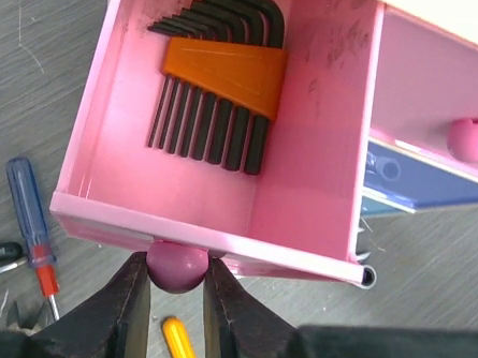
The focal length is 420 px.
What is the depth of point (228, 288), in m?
0.108
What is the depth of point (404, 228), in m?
0.385
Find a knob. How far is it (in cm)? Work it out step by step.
Position in the image: (476, 138)
Edges: (475, 119), (475, 162)
Span in pixels = 162 - 119 = 43 px
Physical span ≈ 1.7 cm
Depth = focal length × physical span / span in pixels = 420 × 1.7 / 43 = 16.6 cm
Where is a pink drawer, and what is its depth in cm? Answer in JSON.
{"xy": [326, 117], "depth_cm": 13.5}
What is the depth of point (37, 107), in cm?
32.6
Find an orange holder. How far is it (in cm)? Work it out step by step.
Position in the image: (221, 74)
Edges: (164, 62), (281, 85)
Span in pixels = √((281 - 164)² + (85 - 62)²) = 119 px
Physical span ≈ 4.9 cm
Depth = focal length × physical span / span in pixels = 420 × 4.9 / 119 = 17.3 cm
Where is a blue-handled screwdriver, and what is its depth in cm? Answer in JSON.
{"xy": [30, 208], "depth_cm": 30.5}
